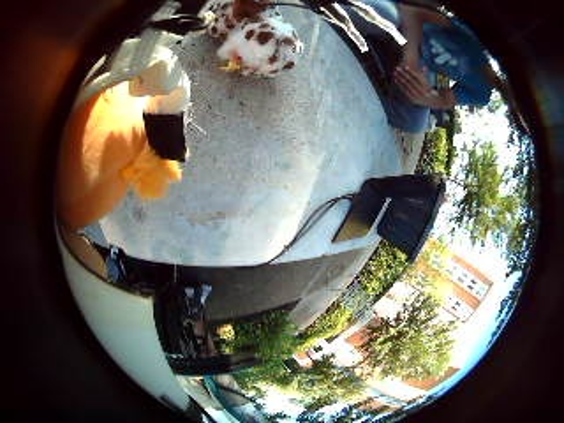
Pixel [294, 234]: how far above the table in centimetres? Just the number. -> 0.0
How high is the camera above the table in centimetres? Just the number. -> 20.0
